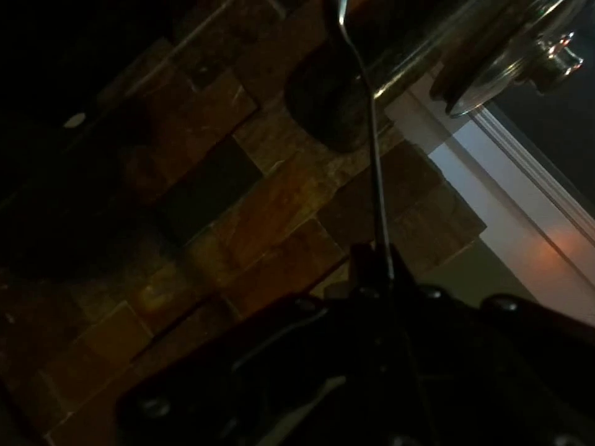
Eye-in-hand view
For my depth test, please say which of point (545,292) and point (556,407) is the farther object. Answer in a sentence.
Answer:
Point (545,292), it's more distant.
Quick one: depth of point (587,329)? No need to be exact. Tell me briefly.
Answer:
Roughly 0.11 meters.
What's the camera depth reading for point (501,380)? No need to be exact. Tell me briefly.
Answer:
Maybe 0.09 meters.
In this image, is point (517,387) over 0.06 meters away from the camera? (yes/no)
Answer:
yes
Point (545,114) and point (199,93): which of them is farther from the lens? Answer in a sentence.
Answer:
Point (545,114) is the more distant one.
Point (545,292) from point (501,380), distance? No need to be exact. Answer in a sentence.
Answer:
It's about 2.06 meters.
what's the real distance point (199,93) to point (556,407)
No need to be exact. Tell me briefly.
Answer:
Approximately 0.37 meters.
